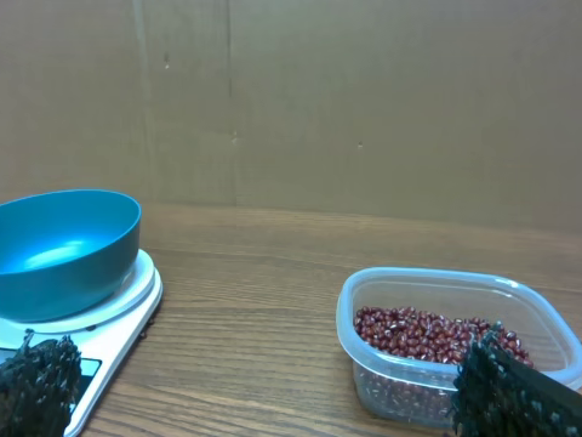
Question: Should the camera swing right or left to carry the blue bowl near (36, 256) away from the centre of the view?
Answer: Right.

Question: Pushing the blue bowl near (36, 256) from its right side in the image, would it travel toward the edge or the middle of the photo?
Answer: The edge.

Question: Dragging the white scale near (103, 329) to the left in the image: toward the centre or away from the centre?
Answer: Away from the centre.

